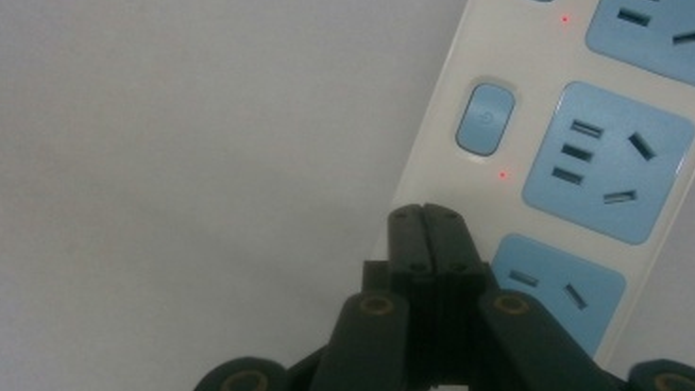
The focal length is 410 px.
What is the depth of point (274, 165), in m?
0.146
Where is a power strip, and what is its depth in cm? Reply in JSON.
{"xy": [595, 67], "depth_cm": 10.4}
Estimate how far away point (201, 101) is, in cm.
14.7
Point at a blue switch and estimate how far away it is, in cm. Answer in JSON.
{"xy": [491, 101], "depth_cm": 10.8}
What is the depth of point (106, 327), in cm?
15.8
